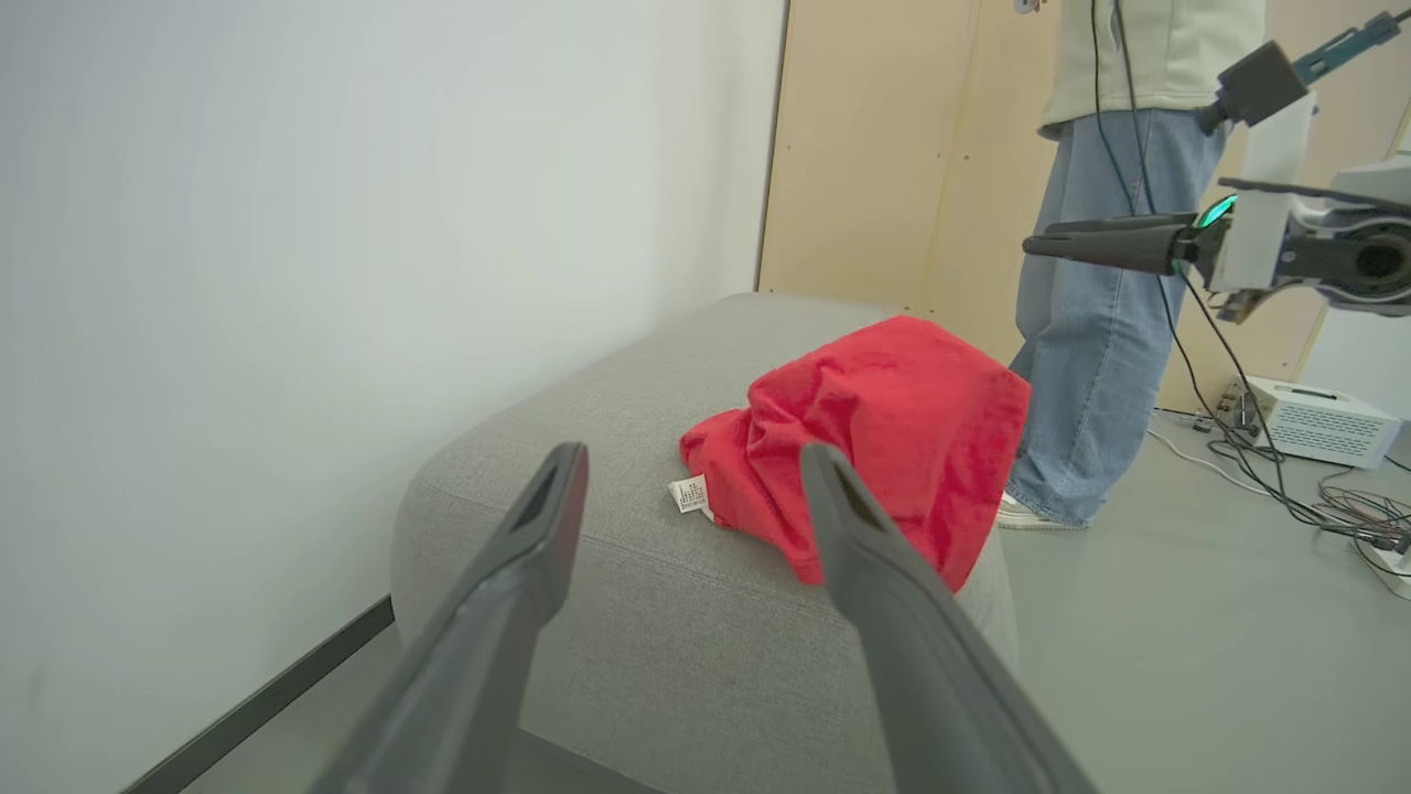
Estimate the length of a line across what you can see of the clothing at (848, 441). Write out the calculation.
True size ~ 21.3 cm
Opposite edges: (752, 383), (991, 527)
Apparent size = sqrt((991 - 752)**2 + (527 - 383)**2) = 279 px
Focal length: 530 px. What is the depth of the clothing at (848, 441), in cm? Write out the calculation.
Depth = focal length * true size / apparent size = 530 * 21.3 / 279 = 40.5 cm
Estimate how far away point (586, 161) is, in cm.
96.1
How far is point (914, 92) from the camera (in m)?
1.745
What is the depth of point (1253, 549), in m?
1.100
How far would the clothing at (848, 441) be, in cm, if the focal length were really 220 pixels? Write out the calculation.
Depth = focal length * true size / apparent size = 220 * 21.3 / 279 = 16.8 cm
